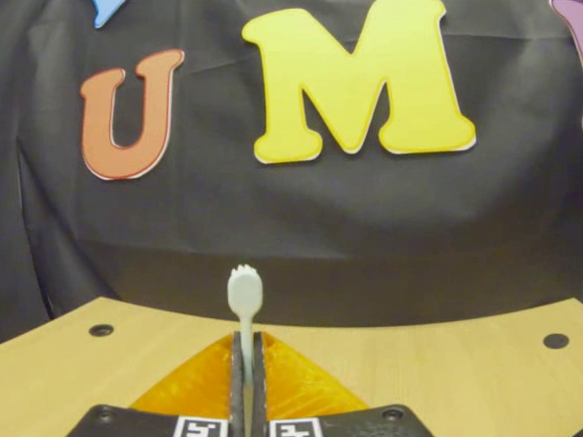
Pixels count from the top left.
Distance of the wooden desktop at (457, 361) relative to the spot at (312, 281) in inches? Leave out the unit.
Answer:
12.0
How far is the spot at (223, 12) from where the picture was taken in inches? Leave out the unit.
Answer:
19.8
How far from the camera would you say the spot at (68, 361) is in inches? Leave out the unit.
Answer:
16.4
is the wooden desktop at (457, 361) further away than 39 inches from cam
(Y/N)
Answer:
N
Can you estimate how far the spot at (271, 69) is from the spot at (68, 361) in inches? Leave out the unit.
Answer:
28.4
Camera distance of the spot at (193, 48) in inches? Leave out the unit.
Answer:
21.1
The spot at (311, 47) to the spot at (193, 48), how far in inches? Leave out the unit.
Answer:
10.0
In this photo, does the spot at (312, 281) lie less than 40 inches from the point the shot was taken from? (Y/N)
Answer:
Y
